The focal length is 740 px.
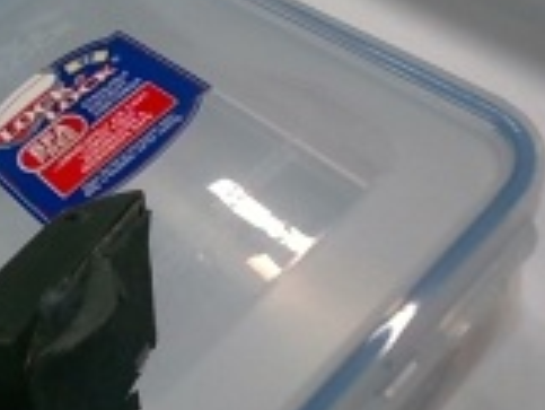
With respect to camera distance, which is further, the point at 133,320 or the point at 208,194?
the point at 208,194

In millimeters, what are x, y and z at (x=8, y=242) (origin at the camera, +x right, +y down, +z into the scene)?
(-60, 9, 175)

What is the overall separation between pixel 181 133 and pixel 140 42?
0.128 ft

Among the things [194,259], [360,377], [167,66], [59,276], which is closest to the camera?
[59,276]

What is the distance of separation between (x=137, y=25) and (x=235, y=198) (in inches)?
2.83

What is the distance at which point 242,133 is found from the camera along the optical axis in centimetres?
17.3

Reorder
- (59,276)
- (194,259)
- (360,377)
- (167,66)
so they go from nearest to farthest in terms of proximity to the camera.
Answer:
(59,276) → (360,377) → (194,259) → (167,66)

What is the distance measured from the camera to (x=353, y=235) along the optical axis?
149 millimetres

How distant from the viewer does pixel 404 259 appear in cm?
14.3

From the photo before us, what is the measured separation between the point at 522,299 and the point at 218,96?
10.2 cm

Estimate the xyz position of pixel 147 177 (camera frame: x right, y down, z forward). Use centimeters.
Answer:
(-2.8, -0.6, 17.3)

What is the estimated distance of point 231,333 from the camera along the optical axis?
145mm

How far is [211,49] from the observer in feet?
0.63

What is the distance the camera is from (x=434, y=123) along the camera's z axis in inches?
6.27

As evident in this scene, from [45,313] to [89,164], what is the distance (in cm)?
11.0

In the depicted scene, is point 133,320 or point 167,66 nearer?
point 133,320

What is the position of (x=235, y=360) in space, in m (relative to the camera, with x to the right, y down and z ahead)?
(-0.007, 0.030, 0.142)

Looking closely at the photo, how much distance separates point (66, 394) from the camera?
7.4 cm

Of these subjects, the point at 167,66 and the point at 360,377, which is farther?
the point at 167,66

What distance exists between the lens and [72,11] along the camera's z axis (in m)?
0.22

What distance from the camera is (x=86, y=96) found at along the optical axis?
195mm

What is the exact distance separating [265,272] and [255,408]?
0.03 m
